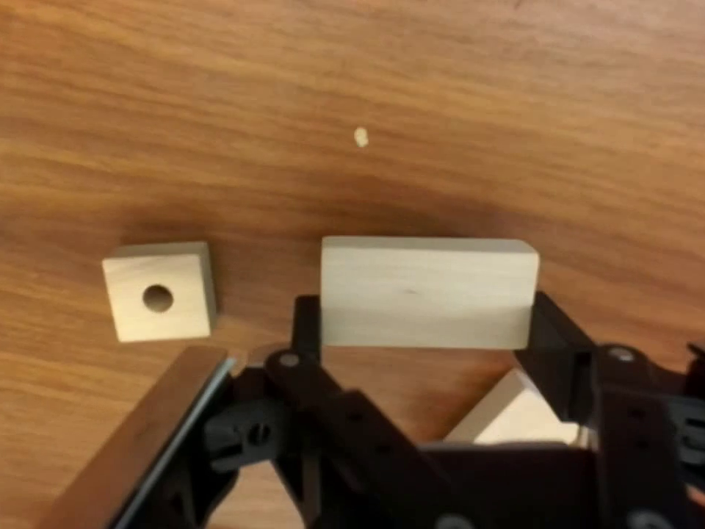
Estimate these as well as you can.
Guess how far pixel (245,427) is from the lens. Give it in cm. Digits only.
11.3
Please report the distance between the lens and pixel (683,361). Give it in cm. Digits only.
19.7
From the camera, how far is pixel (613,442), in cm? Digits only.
9.0
